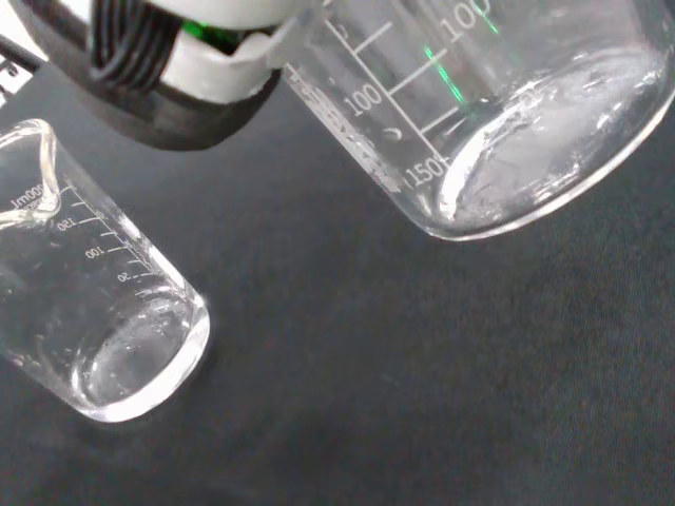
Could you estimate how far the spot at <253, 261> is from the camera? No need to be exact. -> 29 cm
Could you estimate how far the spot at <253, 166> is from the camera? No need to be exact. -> 34 cm
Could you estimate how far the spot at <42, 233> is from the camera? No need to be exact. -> 22 cm
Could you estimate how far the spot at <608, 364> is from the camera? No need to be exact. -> 18 cm
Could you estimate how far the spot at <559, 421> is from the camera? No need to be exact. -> 18 cm
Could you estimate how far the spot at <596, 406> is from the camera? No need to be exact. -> 18 cm
